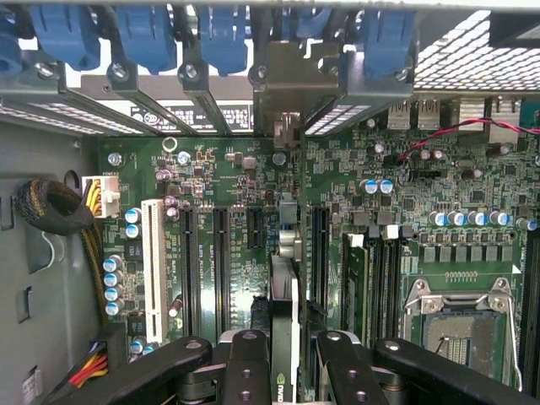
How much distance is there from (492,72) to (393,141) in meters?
0.068

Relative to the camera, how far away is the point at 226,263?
0.210m

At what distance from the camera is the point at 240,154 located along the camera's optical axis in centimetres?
20.5

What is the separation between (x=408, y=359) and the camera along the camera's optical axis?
9.2 centimetres

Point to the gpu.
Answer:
[284, 286]

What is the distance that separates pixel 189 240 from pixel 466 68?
0.555ft

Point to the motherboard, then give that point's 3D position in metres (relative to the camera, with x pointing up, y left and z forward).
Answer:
(228, 244), at (-0.024, 0.026, 0.209)

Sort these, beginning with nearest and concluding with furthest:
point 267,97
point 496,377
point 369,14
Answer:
point 369,14
point 267,97
point 496,377

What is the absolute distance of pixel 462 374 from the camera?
0.275 feet

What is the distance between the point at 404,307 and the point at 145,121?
19.2 centimetres

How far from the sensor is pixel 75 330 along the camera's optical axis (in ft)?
0.611

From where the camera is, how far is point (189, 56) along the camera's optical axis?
0.091 m

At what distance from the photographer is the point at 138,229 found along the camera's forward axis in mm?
200

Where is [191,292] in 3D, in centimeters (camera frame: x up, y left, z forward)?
(-5.4, 4.9, 21.0)

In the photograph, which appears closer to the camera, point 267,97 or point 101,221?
point 267,97

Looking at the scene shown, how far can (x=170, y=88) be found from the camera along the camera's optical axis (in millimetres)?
100

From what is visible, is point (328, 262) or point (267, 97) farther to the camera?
point (328, 262)

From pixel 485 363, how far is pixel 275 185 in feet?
0.614

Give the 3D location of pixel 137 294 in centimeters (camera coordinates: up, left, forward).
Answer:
(-5.6, 8.3, 20.9)
